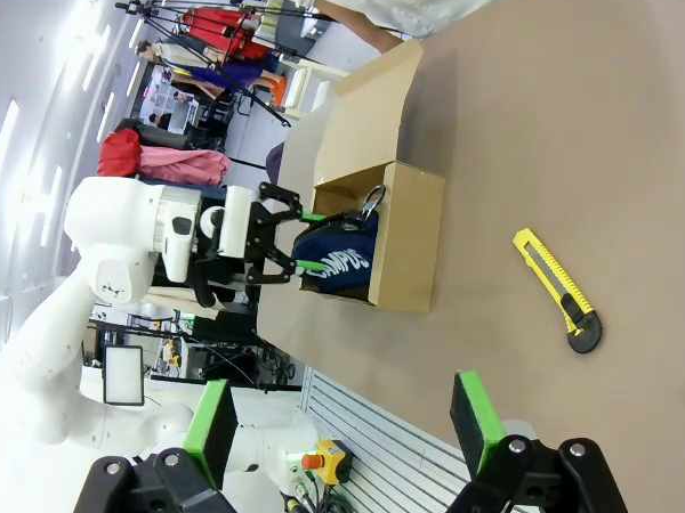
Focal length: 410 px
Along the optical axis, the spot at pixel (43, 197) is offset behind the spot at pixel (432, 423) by three hundred forty-seven centimetres.
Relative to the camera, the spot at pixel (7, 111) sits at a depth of two hundred thirty-three centimetres.
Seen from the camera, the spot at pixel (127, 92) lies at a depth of six hundred one centimetres.
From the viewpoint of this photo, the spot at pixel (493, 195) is forty-six centimetres away.
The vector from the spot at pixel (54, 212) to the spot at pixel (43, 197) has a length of sixty-two centimetres.
